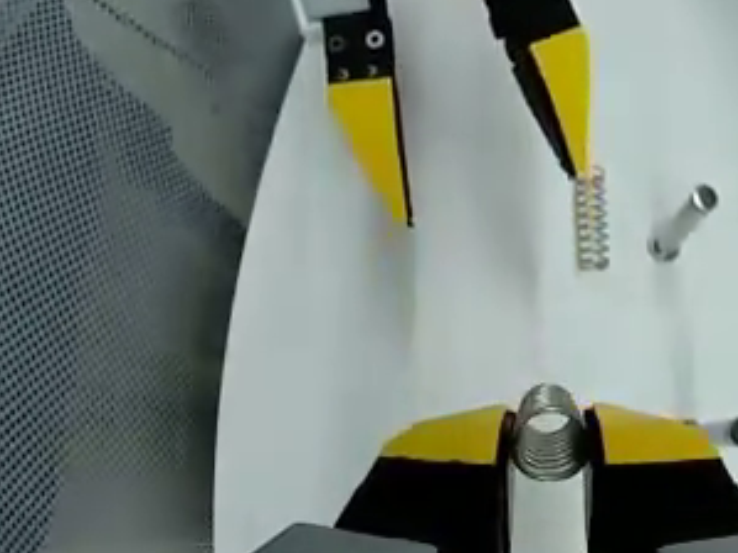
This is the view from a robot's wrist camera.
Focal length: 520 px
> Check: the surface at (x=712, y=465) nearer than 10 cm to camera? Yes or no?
yes
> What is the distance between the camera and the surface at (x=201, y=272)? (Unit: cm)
32.6
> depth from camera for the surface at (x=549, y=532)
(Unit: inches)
7.9
